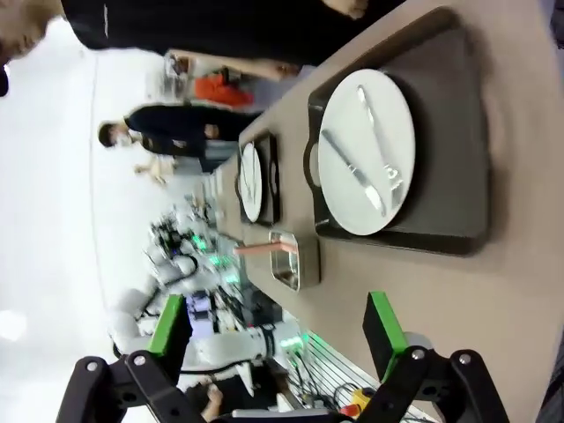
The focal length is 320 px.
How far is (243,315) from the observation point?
7.303 feet

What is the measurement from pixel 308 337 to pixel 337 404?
0.271 meters

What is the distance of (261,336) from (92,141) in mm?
3888

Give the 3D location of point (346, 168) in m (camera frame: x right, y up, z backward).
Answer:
(0.109, 0.083, -0.536)

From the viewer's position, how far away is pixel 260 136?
39.82 inches

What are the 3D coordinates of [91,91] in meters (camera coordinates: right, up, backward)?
(-2.667, 1.746, -3.626)

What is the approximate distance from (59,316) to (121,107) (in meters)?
3.063

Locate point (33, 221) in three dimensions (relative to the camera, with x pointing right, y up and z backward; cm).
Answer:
(-335.8, -6.4, -336.4)

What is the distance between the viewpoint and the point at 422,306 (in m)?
0.402

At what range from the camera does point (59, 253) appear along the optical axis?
3542 millimetres

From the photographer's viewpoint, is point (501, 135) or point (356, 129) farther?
point (356, 129)

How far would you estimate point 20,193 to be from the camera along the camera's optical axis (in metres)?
3.255

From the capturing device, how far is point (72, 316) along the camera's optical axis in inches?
142.18

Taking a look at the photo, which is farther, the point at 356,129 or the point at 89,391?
the point at 356,129

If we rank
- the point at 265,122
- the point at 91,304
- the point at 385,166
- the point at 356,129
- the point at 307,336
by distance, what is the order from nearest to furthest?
1. the point at 385,166
2. the point at 356,129
3. the point at 265,122
4. the point at 307,336
5. the point at 91,304

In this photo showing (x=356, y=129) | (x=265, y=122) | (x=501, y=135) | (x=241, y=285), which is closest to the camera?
(x=501, y=135)

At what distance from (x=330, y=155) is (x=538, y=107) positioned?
1.271 feet

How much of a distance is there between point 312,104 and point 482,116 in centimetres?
38.3

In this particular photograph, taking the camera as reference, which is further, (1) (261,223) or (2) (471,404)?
(1) (261,223)

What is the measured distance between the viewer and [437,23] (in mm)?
306

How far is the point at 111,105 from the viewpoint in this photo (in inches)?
149.02

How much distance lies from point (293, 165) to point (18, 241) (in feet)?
14.470

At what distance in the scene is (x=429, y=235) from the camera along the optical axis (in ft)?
1.251
